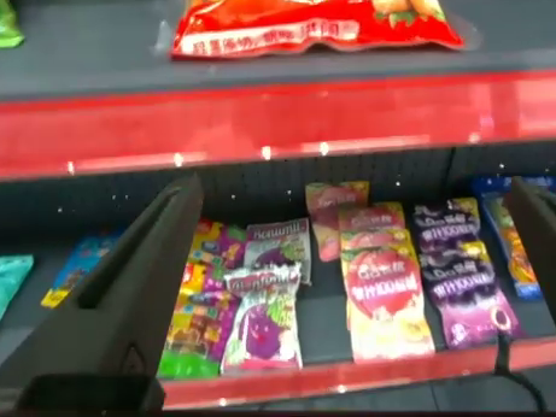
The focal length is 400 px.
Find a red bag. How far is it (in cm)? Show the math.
Pixel: (251, 19)
Edge pixels: (181, 20), (445, 20)
Apparent size = 445 - 181 = 264 px
Real size ≈ 15.5 cm
Distance = focal length × real size / apparent size = 400 × 15.5 / 264 = 23.5 cm
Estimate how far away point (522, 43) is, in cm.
23.5
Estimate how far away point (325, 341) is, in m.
0.537
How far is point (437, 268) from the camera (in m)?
0.602
